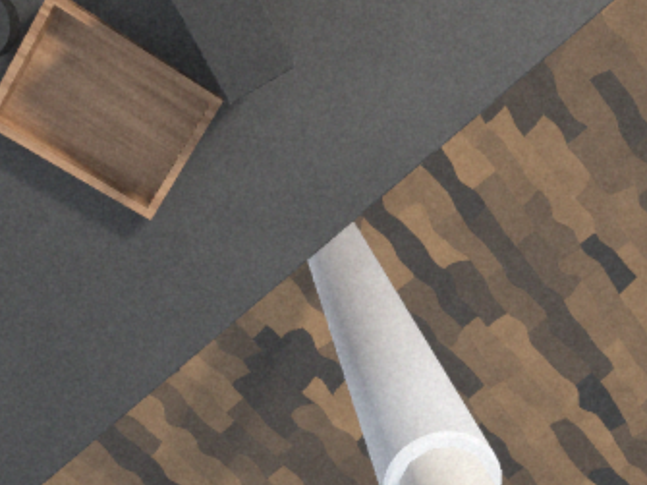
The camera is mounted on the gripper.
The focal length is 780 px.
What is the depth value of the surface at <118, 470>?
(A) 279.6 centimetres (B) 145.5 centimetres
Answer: (B)
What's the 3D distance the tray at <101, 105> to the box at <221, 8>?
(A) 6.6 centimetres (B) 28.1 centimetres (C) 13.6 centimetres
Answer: (C)
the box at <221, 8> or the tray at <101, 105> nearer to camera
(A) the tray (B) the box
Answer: (B)
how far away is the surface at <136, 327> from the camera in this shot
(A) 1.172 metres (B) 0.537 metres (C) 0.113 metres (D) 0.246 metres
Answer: (B)
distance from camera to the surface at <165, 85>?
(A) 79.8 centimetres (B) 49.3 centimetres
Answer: (B)
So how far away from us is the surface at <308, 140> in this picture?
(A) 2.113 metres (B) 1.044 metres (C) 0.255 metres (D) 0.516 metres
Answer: (D)
